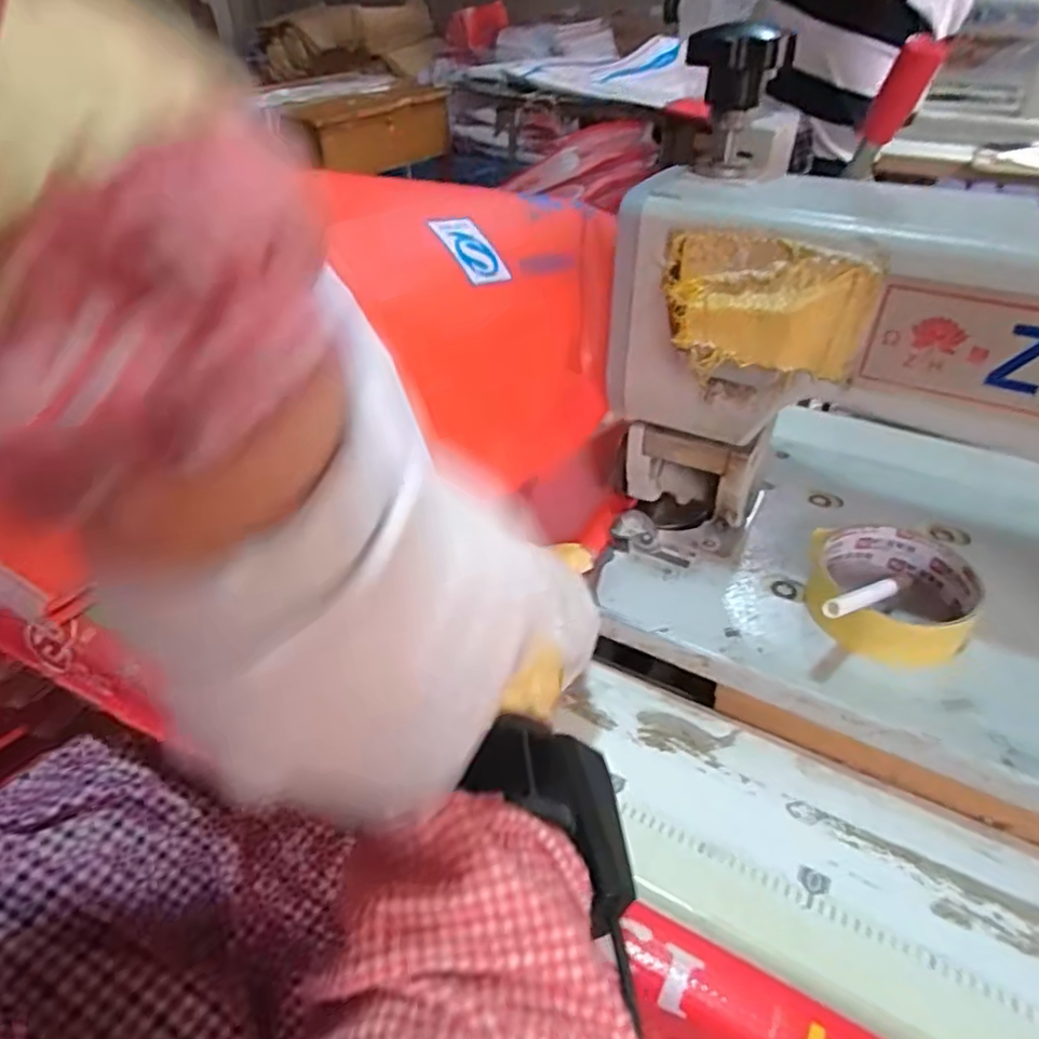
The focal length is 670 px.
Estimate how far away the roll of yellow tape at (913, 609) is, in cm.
36.6
